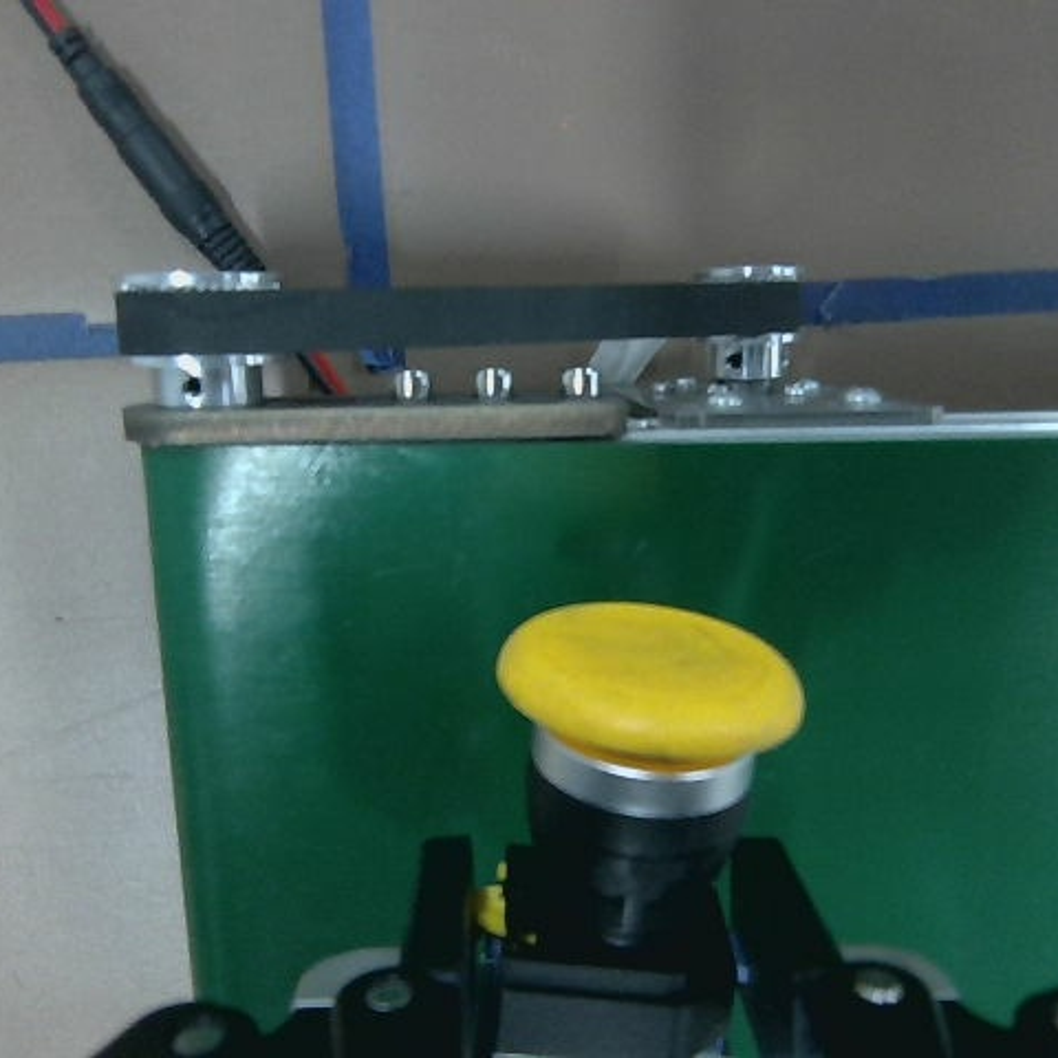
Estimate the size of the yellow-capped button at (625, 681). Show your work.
Actual size ≈ 4.0 cm
Opposite edges: (500, 659), (801, 713)
Size in pixels = √((801 - 500)² + (713 - 659)²) = 306 px
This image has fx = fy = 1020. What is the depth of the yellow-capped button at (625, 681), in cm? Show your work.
Distance = focal length × actual size / size in pixels = 1020 × 4.0 / 306 = 13.3 cm
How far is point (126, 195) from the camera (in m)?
0.219
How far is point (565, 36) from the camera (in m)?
0.220
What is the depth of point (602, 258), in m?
0.231
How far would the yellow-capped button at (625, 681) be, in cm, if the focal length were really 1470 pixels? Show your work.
Distance = focal length × actual size / size in pixels = 1470 × 4.0 / 306 = 19.2 cm
